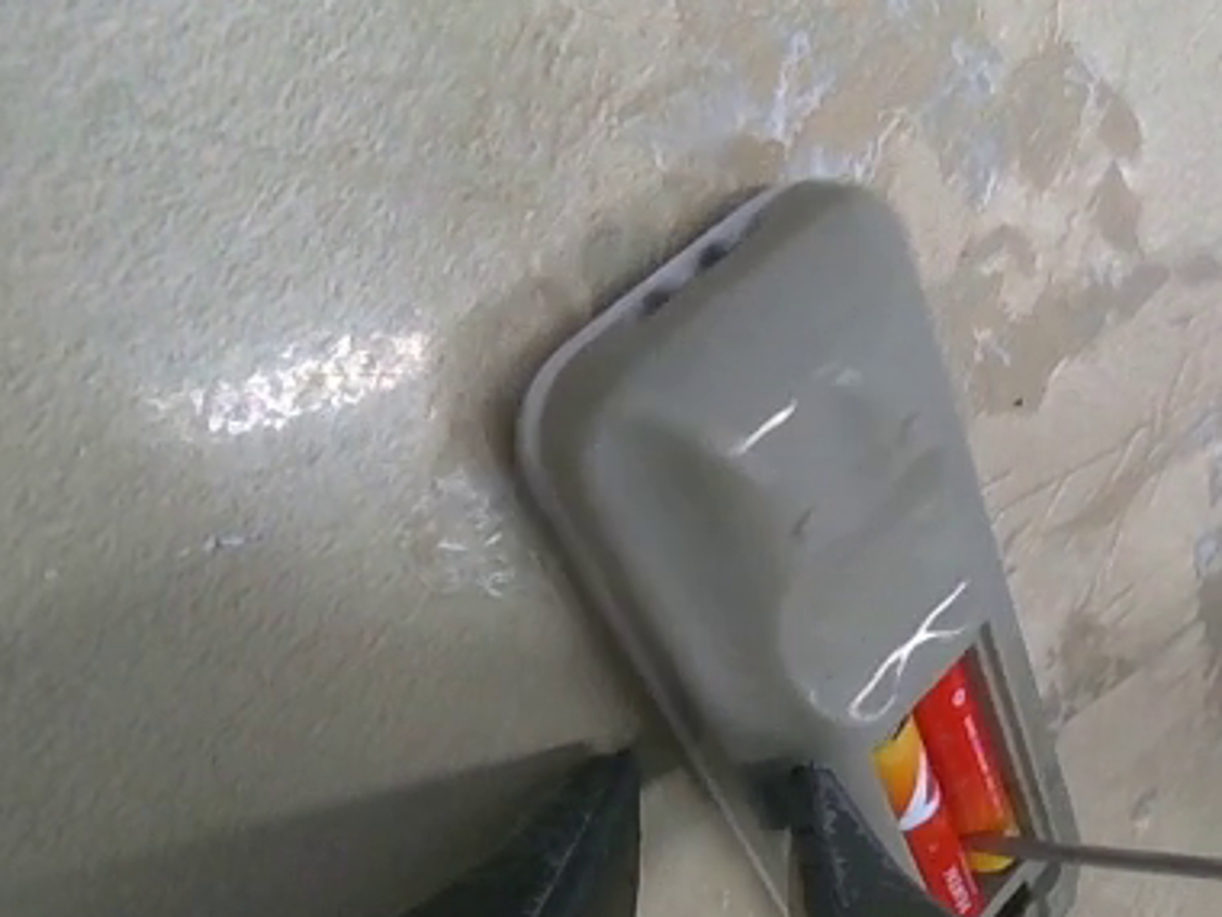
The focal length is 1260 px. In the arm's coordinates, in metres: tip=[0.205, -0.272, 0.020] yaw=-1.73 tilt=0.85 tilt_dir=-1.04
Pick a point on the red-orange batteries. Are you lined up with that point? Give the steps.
Red-orange batteries: at (947, 777)
Where the gripper would land if lowered straight down: (710, 790)
Offset right in the image ≈ 0.035 m
Offset up in the image ≈ -0.009 m
Image right, in the arm's axes = (cos(yaw), sin(yaw)) = (cos(-1.73), sin(-1.73)) = (-0.159, -0.987)
Image up, in the arm's axes = (-sin(yaw), cos(yaw)) = (0.987, -0.159)
Move = offset right * image right + offset up * image up = 0.035 * (-0.159, -0.987) + (-0.009) * (0.987, -0.159) = (-0.014, -0.033) m
Target = tip + move = (0.205, -0.272) + (-0.014, -0.033) = (0.191, -0.305) m
Length of the move = sqrt((-0.014)^2 + (-0.033)^2) = 0.036 m
Lined up (within 0.02 m)? 0.036 >= 0.02, so no
